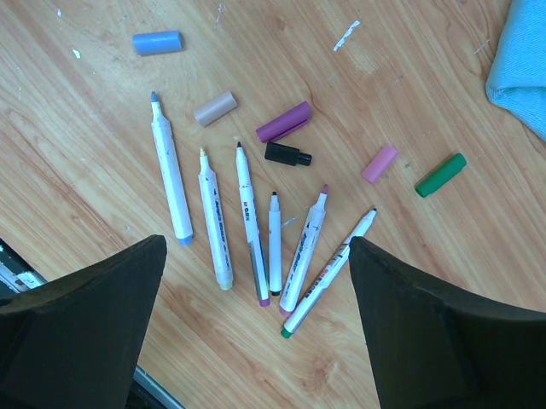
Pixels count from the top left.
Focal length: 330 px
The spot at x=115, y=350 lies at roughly 10 centimetres from the camera.
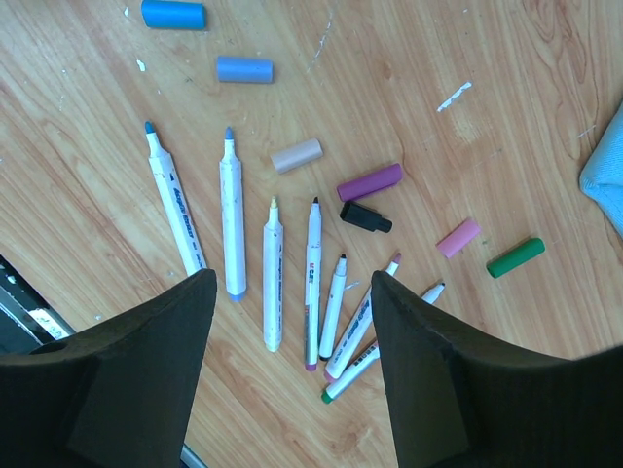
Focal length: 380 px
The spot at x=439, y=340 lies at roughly 8 centimetres from the camera.
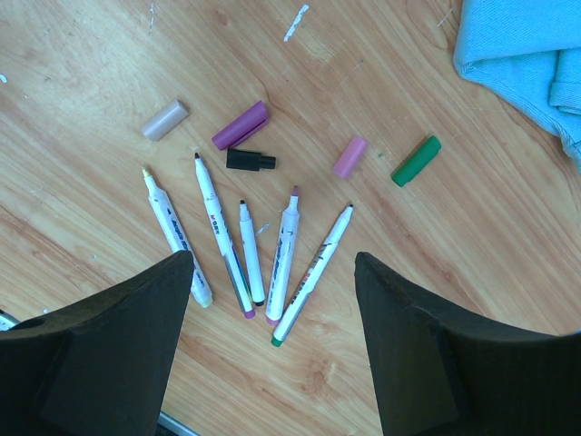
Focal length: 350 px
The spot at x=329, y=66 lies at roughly 24 centimetres from the camera.
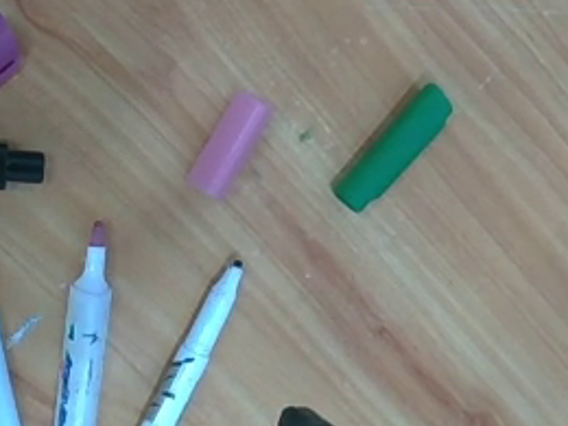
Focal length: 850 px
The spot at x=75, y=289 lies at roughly 24 centimetres from the camera.
